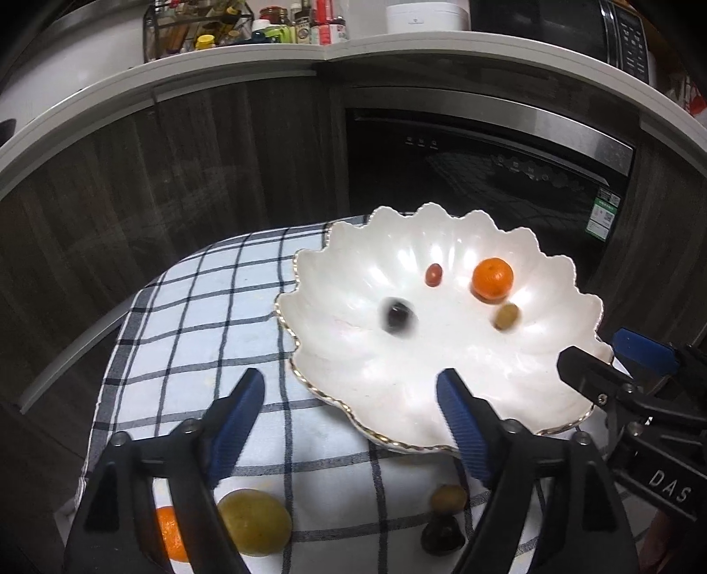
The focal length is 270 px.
depth reading for point (392, 447) = 0.113 m
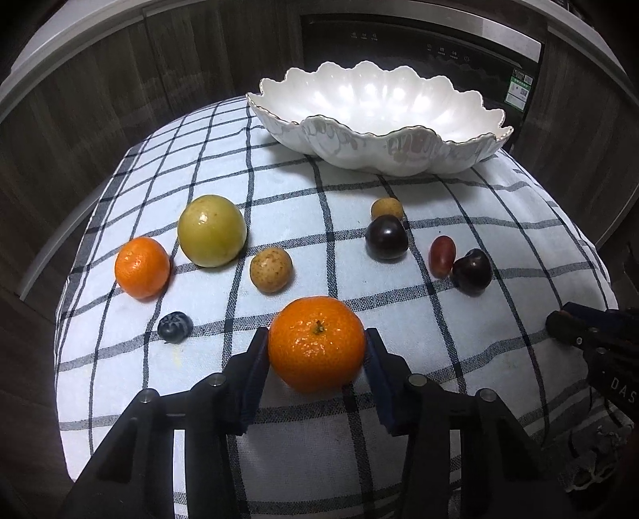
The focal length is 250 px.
depth reading for point (382, 162) = 0.164 m
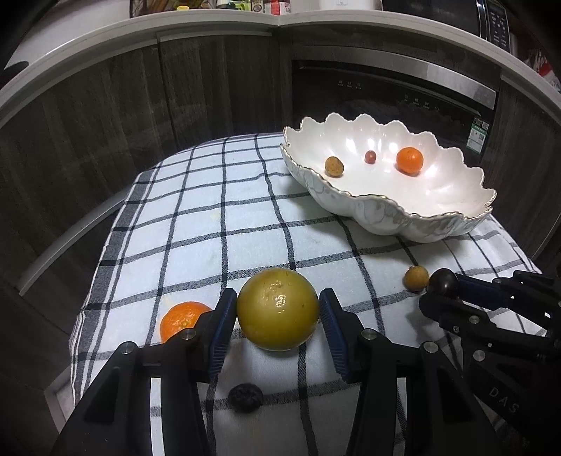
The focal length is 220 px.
depth reading for point (255, 67) = 0.486 m
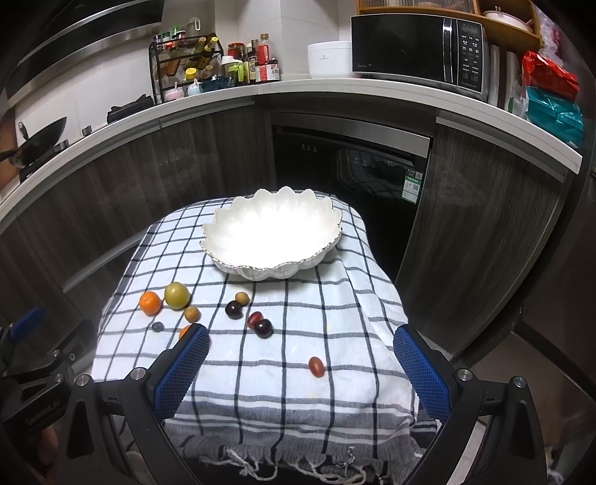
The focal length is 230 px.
depth reading for point (249, 236) = 0.517 m
